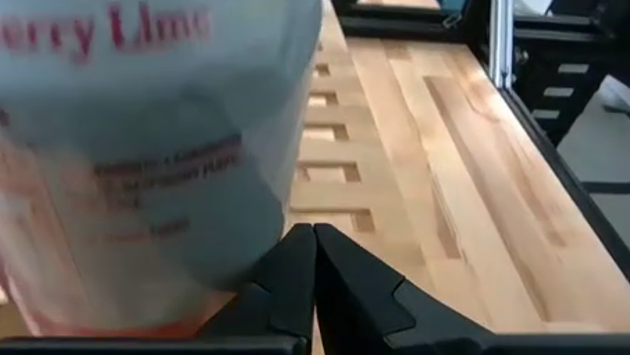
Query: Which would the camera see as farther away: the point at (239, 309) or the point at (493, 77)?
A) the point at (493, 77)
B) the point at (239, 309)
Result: A
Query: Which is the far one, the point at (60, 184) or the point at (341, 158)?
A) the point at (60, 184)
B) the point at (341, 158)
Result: B
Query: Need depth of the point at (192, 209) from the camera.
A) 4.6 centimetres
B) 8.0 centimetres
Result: B
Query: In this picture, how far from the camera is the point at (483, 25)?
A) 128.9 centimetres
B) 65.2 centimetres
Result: B
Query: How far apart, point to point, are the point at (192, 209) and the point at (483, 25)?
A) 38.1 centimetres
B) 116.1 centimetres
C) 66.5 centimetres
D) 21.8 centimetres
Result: C
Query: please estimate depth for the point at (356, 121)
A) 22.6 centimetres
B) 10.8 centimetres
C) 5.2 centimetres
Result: A
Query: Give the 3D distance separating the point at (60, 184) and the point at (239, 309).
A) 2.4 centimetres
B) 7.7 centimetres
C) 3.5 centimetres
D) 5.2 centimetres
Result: C
